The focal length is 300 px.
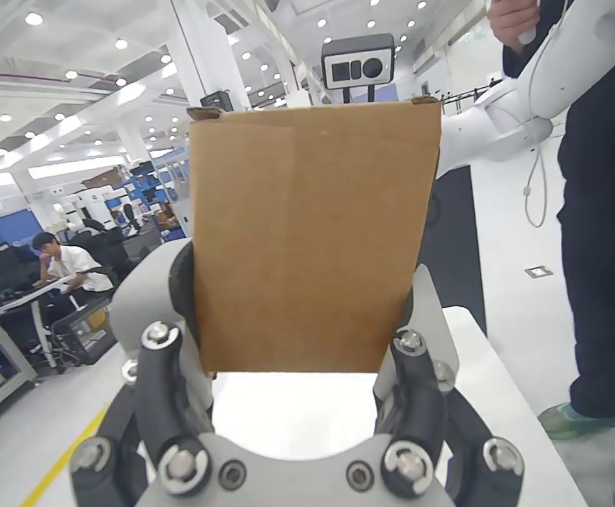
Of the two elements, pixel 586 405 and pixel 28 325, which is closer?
pixel 586 405

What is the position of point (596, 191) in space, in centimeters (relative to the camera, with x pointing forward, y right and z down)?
(61.1, 60.5, -13.1)

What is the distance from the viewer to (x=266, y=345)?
11.2 cm

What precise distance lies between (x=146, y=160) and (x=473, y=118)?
23.821 feet

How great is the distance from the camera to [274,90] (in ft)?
23.381

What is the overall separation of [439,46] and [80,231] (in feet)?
24.986

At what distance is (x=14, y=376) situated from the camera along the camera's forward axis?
2.261m

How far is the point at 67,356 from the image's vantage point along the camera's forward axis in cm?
247.9

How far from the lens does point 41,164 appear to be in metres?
6.020

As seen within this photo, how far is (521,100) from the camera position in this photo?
467 mm

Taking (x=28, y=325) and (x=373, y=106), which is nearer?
(x=373, y=106)

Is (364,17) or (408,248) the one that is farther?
(364,17)

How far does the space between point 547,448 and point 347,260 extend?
0.490 m

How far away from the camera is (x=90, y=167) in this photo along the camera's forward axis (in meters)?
6.468

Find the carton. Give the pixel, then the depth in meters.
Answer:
[310,232], 0.102 meters

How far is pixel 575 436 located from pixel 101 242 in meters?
4.425

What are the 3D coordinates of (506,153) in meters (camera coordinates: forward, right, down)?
(0.508, 0.335, -0.169)

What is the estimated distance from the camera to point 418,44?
23.223 ft
